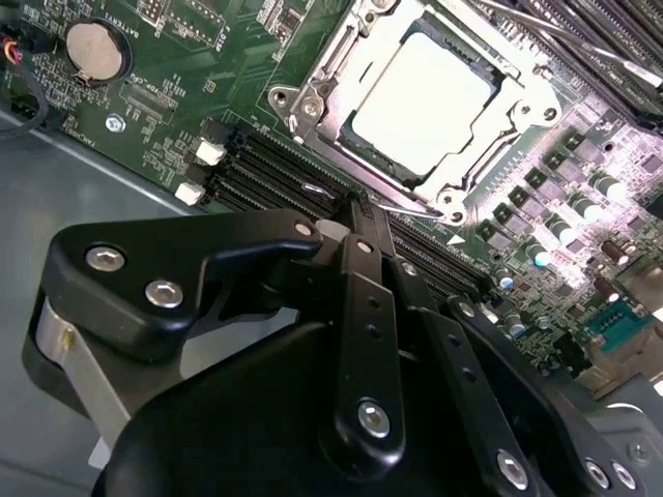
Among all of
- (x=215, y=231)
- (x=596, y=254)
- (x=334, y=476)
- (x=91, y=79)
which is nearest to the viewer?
(x=334, y=476)

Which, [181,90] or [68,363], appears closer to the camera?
[68,363]

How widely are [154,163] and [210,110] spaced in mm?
36

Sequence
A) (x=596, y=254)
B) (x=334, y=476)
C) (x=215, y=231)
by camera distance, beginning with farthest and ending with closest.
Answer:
(x=596, y=254), (x=215, y=231), (x=334, y=476)

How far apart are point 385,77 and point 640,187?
0.13m

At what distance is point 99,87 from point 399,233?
0.14 metres

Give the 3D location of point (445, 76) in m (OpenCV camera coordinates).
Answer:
(0.043, -0.063, 0.153)

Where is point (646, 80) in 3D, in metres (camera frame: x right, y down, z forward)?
(0.123, -0.064, 0.157)

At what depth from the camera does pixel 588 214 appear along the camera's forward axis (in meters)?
0.18

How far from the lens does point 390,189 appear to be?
0.601 feet

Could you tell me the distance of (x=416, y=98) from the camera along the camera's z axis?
15.7 cm

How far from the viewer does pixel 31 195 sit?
17.7 centimetres

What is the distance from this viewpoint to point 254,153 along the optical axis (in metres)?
0.17

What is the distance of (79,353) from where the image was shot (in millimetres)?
72

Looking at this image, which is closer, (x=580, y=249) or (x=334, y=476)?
(x=334, y=476)

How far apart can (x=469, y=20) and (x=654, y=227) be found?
0.13 m

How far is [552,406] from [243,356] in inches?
2.78

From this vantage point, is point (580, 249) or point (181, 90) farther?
point (580, 249)

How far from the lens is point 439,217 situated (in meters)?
0.19

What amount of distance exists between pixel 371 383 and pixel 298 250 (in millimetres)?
47

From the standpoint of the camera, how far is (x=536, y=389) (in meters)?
0.10

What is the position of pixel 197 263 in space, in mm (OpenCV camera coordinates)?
(-27, 4, 84)

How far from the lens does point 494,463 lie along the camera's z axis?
0.07 m
